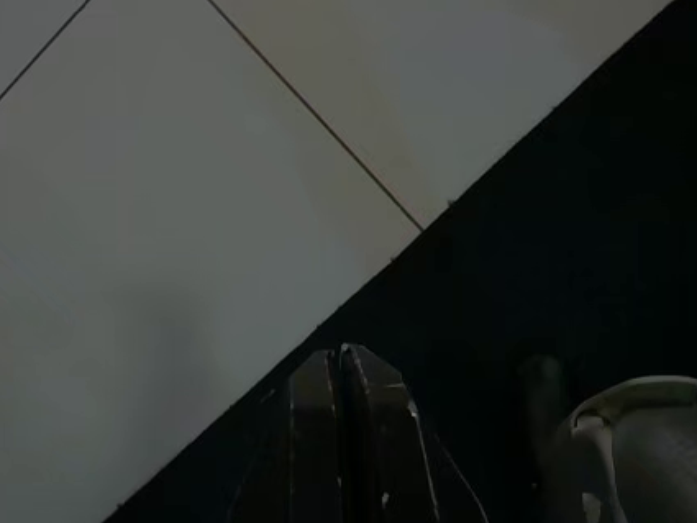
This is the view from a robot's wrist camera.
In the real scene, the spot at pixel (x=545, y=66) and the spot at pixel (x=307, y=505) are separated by 64 centimeters, point to point.
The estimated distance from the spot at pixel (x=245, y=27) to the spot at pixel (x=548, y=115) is 31 centimeters.
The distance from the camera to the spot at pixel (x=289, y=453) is 8 centimeters.
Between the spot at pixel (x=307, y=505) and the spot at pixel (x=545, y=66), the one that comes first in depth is the spot at pixel (x=307, y=505).
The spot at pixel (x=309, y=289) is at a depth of 68 centimeters.
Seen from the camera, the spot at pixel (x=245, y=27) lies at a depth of 67 centimeters.
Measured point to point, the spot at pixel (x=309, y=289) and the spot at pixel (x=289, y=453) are 60 centimeters apart.
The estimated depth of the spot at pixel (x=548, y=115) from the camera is 65 centimeters.
